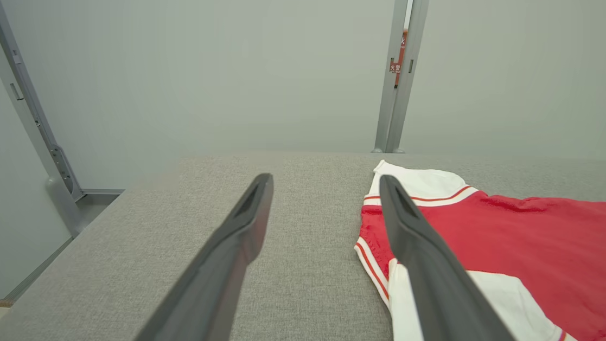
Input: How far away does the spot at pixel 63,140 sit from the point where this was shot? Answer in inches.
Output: 32.0 inches.
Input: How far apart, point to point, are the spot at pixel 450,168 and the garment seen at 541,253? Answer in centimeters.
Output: 19.1 centimeters.
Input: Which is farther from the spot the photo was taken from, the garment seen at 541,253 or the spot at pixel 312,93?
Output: The spot at pixel 312,93.
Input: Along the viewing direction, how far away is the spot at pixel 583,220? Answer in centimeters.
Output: 29.8 centimeters.
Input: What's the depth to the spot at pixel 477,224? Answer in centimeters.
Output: 29.4 centimeters.
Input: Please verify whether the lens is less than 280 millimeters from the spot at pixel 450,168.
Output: No.
